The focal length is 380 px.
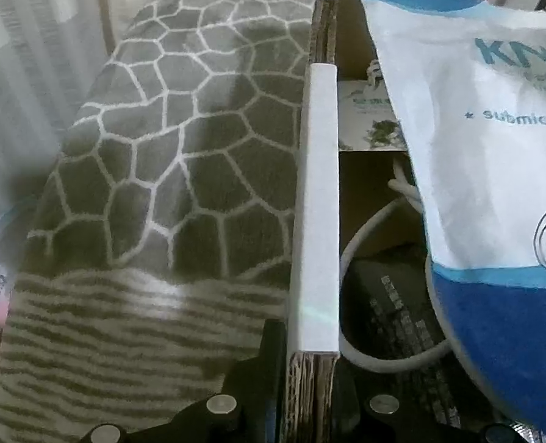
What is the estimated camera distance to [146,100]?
194 mm

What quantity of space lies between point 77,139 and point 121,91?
40 mm

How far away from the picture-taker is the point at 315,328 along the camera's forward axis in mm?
73

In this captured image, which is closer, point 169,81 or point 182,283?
point 182,283

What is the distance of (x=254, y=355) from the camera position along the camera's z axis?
13.2cm

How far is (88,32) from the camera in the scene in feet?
0.888

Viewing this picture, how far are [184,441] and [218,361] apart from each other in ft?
0.221

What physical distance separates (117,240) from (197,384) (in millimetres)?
70

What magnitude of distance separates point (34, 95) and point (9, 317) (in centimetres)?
25.8

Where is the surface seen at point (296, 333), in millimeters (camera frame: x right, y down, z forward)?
(5, 23, 74)

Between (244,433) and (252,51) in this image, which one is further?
(252,51)

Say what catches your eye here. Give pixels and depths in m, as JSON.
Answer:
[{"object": "open cardboard box", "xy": [310, 423], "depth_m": 0.071}]

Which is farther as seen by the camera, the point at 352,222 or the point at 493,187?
the point at 352,222

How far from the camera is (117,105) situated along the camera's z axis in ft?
0.629

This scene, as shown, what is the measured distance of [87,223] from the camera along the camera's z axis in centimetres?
15.6

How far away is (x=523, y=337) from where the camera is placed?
0.067 m

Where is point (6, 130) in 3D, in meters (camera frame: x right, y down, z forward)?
(-0.254, -0.089, 0.284)

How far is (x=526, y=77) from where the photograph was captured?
113 millimetres
